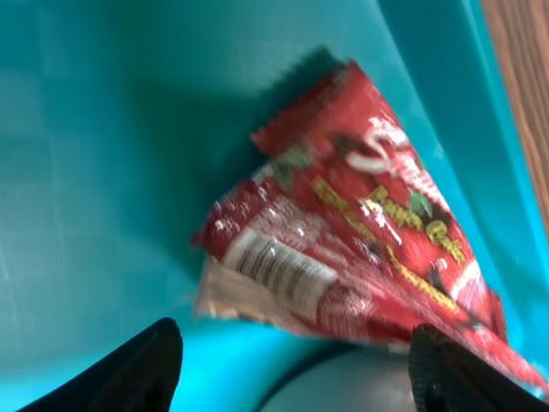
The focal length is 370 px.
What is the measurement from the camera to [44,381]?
0.116 meters

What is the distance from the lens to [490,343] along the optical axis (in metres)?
0.101

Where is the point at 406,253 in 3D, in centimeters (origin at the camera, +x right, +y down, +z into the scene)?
(3.2, 1.2, 8.9)

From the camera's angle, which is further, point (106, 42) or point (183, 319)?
point (183, 319)

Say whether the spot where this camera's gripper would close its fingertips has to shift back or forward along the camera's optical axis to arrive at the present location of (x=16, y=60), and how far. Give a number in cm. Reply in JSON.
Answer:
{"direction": "back", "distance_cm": 1.8}

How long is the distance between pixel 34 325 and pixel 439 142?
129 mm

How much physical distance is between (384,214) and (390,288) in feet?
0.060

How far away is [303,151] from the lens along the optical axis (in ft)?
0.273

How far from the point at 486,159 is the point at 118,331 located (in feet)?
0.407

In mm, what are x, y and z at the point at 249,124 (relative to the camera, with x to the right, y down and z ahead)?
(-6, -21, 95)

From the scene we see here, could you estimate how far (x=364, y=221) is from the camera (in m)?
0.086

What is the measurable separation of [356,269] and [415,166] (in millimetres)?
29

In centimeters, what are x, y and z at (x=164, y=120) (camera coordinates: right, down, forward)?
(-2.6, -2.0, 9.0)

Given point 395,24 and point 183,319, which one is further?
point 183,319

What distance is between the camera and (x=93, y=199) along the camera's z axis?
94 mm

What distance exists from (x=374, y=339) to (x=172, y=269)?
0.195ft

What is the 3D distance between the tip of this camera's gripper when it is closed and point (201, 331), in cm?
4.0

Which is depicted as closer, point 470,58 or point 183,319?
point 470,58

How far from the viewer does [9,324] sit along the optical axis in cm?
10.4

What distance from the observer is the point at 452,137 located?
0.110 meters

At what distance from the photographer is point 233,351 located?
0.130m

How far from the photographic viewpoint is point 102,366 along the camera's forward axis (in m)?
0.069

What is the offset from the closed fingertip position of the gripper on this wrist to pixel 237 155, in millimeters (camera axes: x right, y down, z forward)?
(-15, -47, 3)

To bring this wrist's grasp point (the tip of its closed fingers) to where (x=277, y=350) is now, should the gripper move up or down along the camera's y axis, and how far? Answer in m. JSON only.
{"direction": "down", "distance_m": 0.019}

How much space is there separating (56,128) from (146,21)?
0.102 ft
